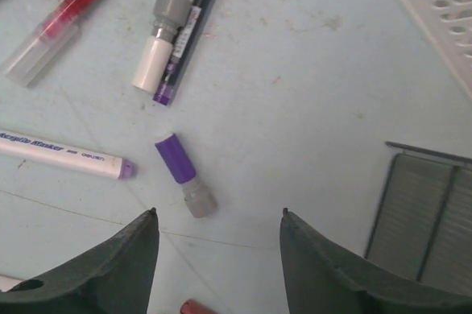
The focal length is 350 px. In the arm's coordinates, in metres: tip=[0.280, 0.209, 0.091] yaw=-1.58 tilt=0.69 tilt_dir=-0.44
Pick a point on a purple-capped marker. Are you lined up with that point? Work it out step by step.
Purple-capped marker: at (200, 201)
Going straight down, the gripper lands at: (181, 174)
Error right in the picture ≈ 0.012 m
Error up in the picture ≈ -0.018 m
Picture right, in the arm's axes = (cos(yaw), sin(yaw)) = (cos(-1.58), sin(-1.58)) = (-0.009, -1.000)
Picture up, in the arm's axes = (-sin(yaw), cos(yaw)) = (1.000, -0.009)
Move = error right · picture right + error up · picture up = 0.012 · (-0.009, -1.000) + (-0.018) · (1.000, -0.009) = (-0.018, -0.012) m
Goal = tip + move = (0.280, 0.209) + (-0.018, -0.012) = (0.262, 0.197) m
Length of the move = √((-0.018)² + (-0.012)²) = 0.022 m
Lined up (within 0.02 m)? 0.022 ≥ 0.02, so no
